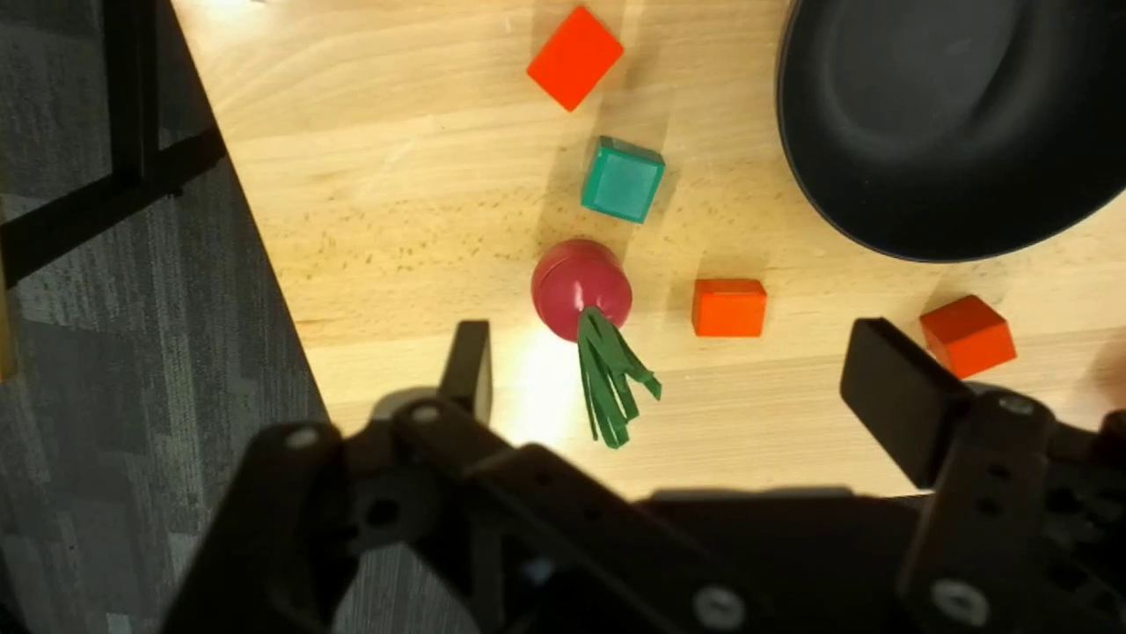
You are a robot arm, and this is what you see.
**Question:** Width of the green block at [627, 165] please.
**Answer:** 3.4 cm

**Question:** Find the distance between the black bowl at [952, 98] and the camera.
**Answer:** 31.5 cm

**Question:** Could you work out the distance between the green block at [627, 165] and the black bowl at [952, 98]?
**Answer:** 16.2 cm

**Question:** Estimate depth: the green block at [627, 165].
**Answer:** 31.4 cm

**Question:** camera to the red block at [581, 54] distance pls
**Answer:** 27.9 cm

